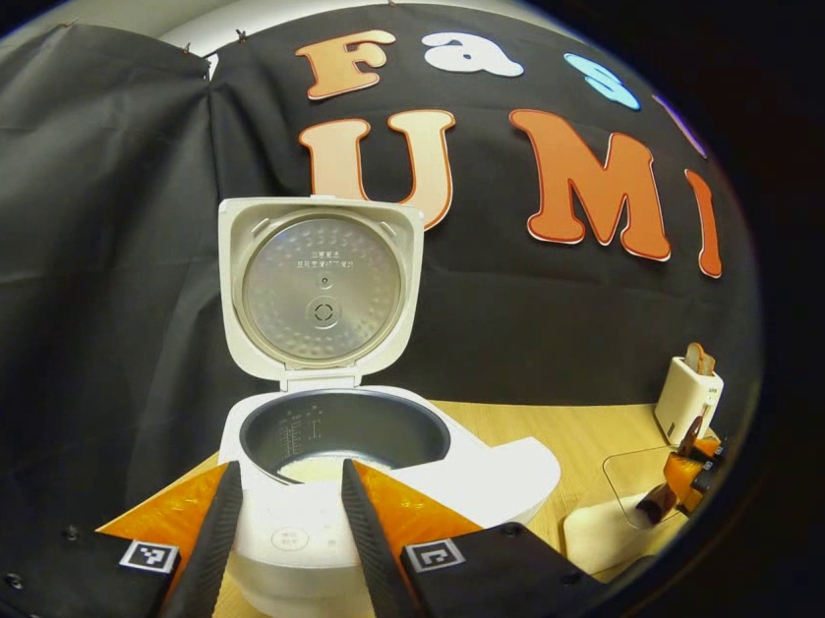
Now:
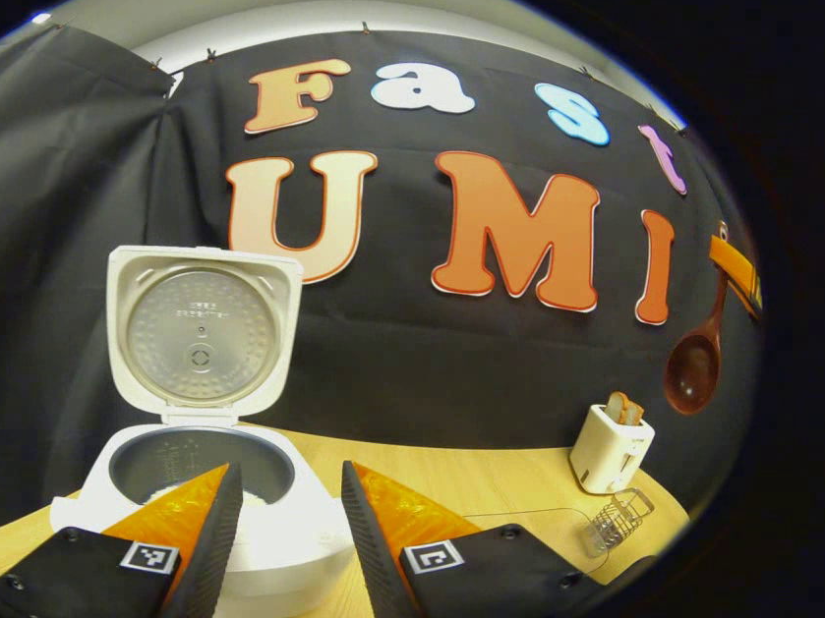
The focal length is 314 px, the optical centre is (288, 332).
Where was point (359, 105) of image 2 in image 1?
[417, 70]
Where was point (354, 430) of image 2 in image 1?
[460, 392]
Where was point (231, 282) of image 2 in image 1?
[353, 228]
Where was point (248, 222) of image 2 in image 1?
[332, 182]
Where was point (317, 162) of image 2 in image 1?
[394, 121]
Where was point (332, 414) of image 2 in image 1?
[439, 375]
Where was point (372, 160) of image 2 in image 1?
[449, 117]
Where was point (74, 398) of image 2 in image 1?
[160, 380]
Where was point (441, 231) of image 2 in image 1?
[529, 182]
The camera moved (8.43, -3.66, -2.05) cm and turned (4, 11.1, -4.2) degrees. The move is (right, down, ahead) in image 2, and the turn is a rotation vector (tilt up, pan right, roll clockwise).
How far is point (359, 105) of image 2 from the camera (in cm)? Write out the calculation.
Match in image 1: (417, 70)
Lens distortion: too large to triangulate
Estimated depth ≈ 49.0 cm
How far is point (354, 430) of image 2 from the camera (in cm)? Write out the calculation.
Match in image 1: (460, 392)
Lens distortion: too large to triangulate
Estimated depth ≈ 62.3 cm
